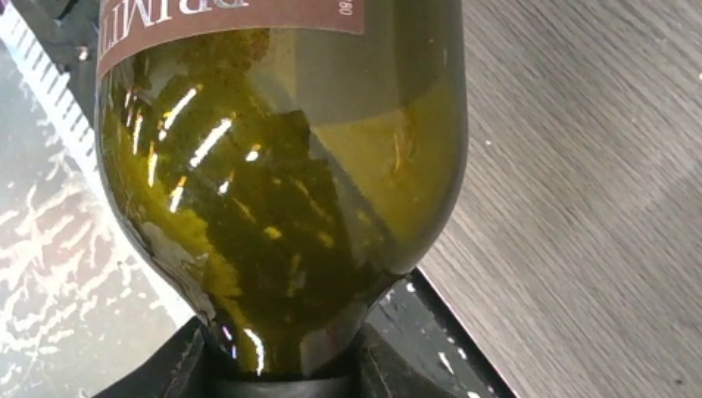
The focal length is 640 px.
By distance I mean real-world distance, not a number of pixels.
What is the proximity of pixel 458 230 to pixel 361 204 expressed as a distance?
7.12 inches

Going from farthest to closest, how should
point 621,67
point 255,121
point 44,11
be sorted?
point 44,11, point 621,67, point 255,121

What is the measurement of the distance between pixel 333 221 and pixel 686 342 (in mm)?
191

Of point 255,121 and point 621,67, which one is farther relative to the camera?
point 621,67

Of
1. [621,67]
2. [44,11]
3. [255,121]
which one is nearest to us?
[255,121]

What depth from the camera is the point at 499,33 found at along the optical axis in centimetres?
27.1

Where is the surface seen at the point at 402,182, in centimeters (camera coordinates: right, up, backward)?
(0.8, 0.3, -10.6)

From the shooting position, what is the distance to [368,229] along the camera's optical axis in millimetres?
105

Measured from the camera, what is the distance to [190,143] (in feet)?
0.33

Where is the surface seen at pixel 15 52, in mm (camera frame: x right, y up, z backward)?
(-224, 98, -414)

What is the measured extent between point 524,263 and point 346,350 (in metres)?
0.17

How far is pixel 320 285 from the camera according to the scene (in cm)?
10.6

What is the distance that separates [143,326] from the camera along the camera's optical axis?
360mm

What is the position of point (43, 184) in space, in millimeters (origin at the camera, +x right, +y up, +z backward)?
(-200, 9, -400)

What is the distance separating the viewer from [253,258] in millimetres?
102

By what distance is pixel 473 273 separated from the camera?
27.5 cm

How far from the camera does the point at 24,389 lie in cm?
41.3

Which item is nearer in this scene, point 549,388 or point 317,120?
point 317,120

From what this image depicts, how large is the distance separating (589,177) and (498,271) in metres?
0.05

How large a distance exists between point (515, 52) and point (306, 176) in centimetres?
19.1

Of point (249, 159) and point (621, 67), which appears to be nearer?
point (249, 159)

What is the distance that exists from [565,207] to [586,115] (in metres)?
0.04

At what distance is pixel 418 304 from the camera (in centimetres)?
28.6
